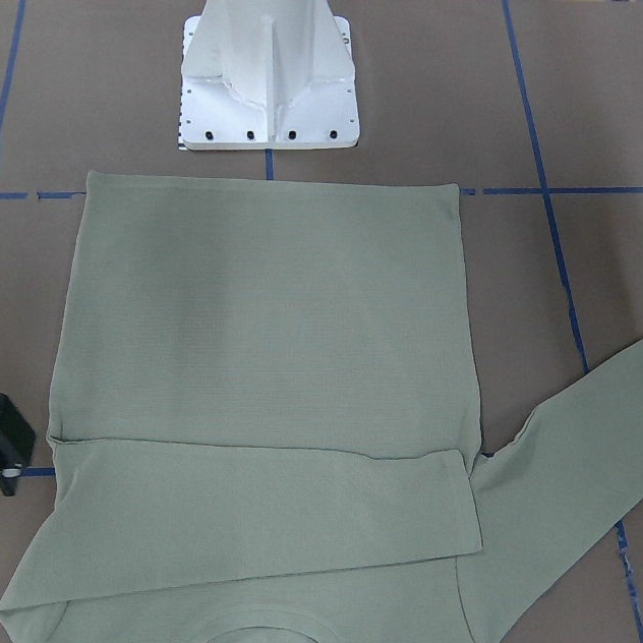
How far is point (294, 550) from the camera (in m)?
0.788
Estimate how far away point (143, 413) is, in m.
0.850
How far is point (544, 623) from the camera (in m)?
0.770
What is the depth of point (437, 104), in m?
1.082
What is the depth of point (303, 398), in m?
0.868
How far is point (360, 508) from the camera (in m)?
0.809
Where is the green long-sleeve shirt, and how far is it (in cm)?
(279, 505), 80.8 cm
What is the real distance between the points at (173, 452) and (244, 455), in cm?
8.3
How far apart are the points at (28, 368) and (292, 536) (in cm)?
38.9
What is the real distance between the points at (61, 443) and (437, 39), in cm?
85.4
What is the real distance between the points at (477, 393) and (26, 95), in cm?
79.8
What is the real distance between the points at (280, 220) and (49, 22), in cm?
53.3
